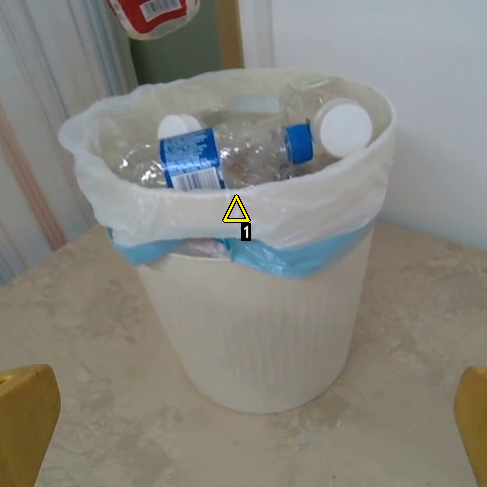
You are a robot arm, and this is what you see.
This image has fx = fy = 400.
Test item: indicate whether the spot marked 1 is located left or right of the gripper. The answer is left.
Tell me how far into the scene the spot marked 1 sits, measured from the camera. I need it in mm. 243 mm, roughly.
